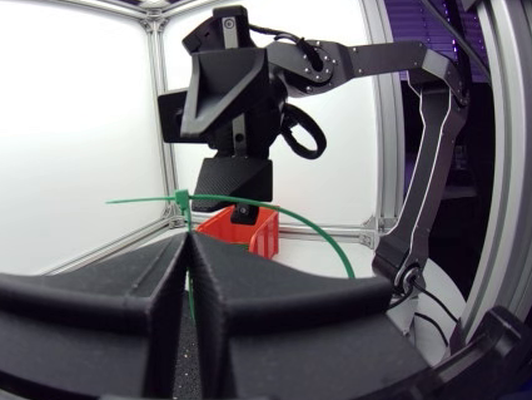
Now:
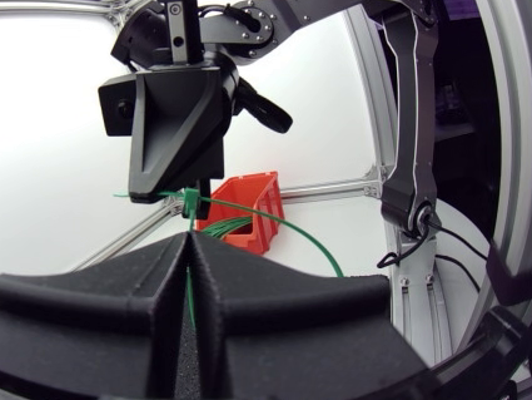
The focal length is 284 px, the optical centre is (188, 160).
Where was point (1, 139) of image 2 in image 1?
[20, 125]
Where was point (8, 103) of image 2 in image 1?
[32, 90]
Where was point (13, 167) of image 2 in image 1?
[26, 154]
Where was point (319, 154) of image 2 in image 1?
[323, 195]
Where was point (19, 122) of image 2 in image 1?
[40, 111]
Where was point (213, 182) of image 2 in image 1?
hidden
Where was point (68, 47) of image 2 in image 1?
[99, 45]
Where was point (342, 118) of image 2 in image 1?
[351, 164]
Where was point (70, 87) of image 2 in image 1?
[95, 85]
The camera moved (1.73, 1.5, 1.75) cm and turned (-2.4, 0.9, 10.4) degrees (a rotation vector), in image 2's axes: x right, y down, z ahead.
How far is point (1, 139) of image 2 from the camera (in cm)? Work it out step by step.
In image 1: (20, 125)
Lens distortion: too large to triangulate
Depth by eye: about 57.9 cm
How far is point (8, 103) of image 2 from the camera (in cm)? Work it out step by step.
In image 1: (32, 90)
Lens distortion: too large to triangulate
Depth by eye: about 59.9 cm
